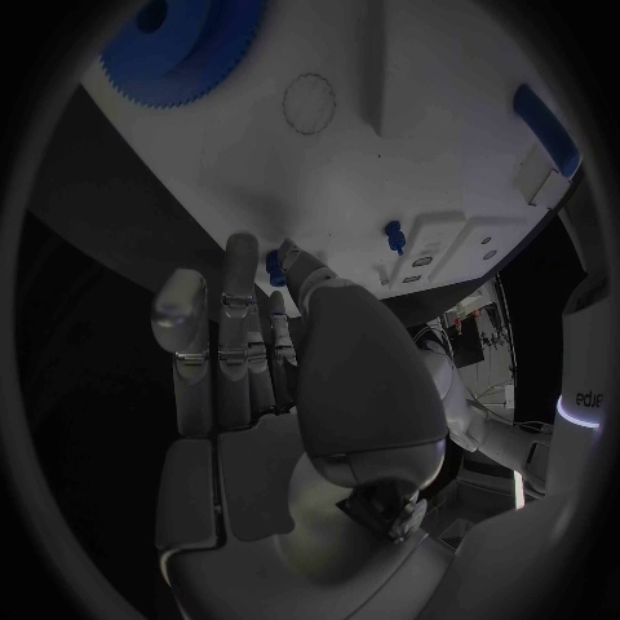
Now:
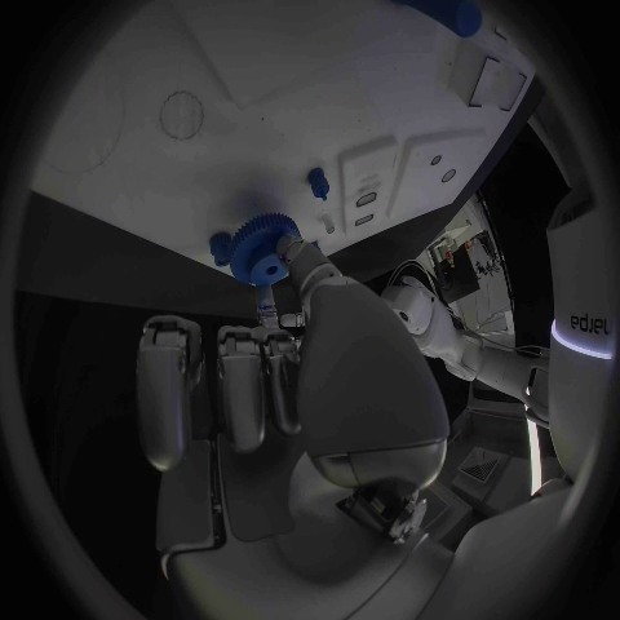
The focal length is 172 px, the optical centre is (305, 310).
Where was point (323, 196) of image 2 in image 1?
[399, 251]
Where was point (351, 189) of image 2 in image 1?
[416, 250]
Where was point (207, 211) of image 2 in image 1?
[280, 222]
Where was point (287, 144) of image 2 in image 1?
[385, 189]
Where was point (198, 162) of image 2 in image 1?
[298, 164]
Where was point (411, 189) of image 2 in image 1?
[458, 260]
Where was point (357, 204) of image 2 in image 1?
[413, 264]
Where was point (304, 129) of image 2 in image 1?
[404, 182]
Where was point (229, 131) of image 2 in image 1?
[344, 149]
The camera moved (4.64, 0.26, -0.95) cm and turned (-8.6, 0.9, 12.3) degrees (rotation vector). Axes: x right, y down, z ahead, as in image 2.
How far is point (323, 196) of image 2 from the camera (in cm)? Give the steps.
Same point in image 1: (399, 251)
Lens distortion: too large to triangulate
Estimated depth ≈ 12.6 cm
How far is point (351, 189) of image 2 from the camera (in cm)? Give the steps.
Same point in image 1: (416, 250)
Lens distortion: too large to triangulate
Estimated depth ≈ 14.2 cm
